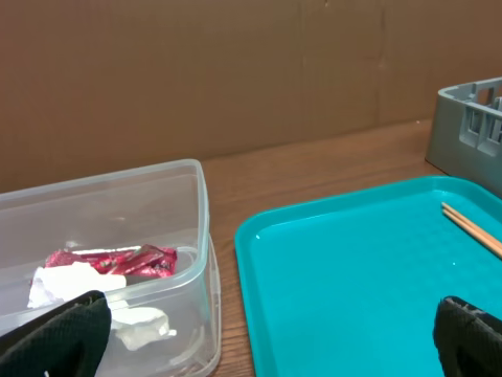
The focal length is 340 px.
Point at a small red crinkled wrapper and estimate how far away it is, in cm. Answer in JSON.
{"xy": [145, 261], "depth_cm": 33.0}
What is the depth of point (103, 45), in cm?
49.4
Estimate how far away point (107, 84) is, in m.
0.520
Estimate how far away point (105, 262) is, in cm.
31.6
